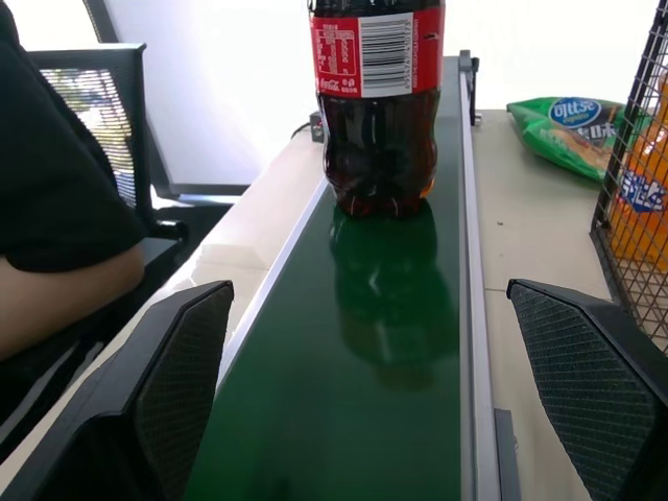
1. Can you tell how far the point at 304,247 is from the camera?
201 mm.
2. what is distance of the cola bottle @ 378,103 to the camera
189 mm.
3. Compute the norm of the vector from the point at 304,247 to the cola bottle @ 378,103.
76 mm.
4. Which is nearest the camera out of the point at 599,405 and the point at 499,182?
The point at 599,405.
